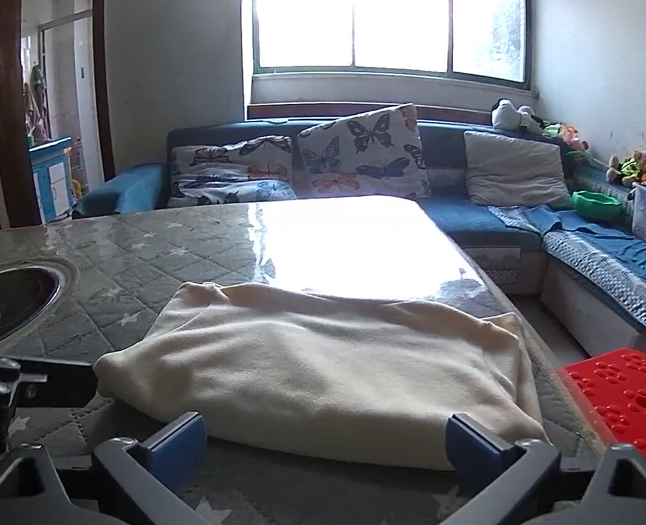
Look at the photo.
How far is it from the folded cream cloth at (325, 366) over to the red stool at (638, 406)? Use a full sentence. -> The estimated distance from the red stool at (638, 406) to the folded cream cloth at (325, 366) is 0.55 m.
How far is it from the point at (3, 512) over to the point at (202, 54)? Use a full sentence. -> The estimated distance from the point at (202, 54) to the point at (3, 512) is 2.36 m.
How far is it from the point at (310, 477) over to the quilted table at (144, 274)? Use a full sentence. -> The estimated distance from the quilted table at (144, 274) to the point at (310, 477) is 0.33 m.
How far is it from the point at (105, 153) over to the point at (286, 170)? Use a full sentence. -> The estimated distance from the point at (286, 170) to the point at (105, 153) is 1.09 m.
How far is it from the point at (353, 112) over to the point at (37, 143)? Use a full sentence. -> The estimated distance from the point at (37, 143) to the point at (353, 112) is 2.95 m.
How far into the scene is the point at (105, 153), counting from the camera? Use a full sentence. -> The point at (105, 153) sits 2.15 m from the camera.
Looking at this photo, what's the depth of the folded cream cloth at (325, 366)? Use a full sentence. -> Relative to the camera, the folded cream cloth at (325, 366) sits at a depth of 0.25 m.
What's the distance to the point at (310, 477) from the camera position? Use a full sentence. -> The point at (310, 477) sits 0.20 m from the camera.
